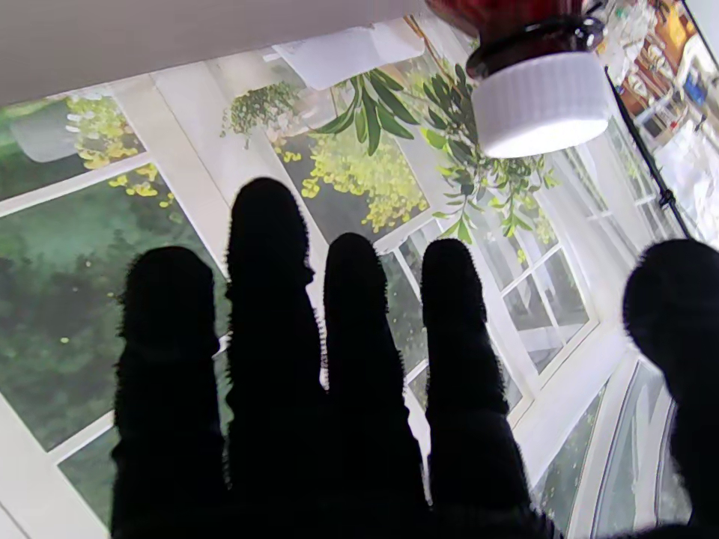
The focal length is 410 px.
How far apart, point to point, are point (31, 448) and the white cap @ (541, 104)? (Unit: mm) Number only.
440
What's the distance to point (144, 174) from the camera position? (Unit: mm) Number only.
420
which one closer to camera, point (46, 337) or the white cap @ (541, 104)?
white cap @ (541, 104)
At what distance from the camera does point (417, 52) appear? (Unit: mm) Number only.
700
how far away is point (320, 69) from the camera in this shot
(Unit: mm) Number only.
559
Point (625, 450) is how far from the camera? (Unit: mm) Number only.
871
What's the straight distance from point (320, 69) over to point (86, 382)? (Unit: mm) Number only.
467
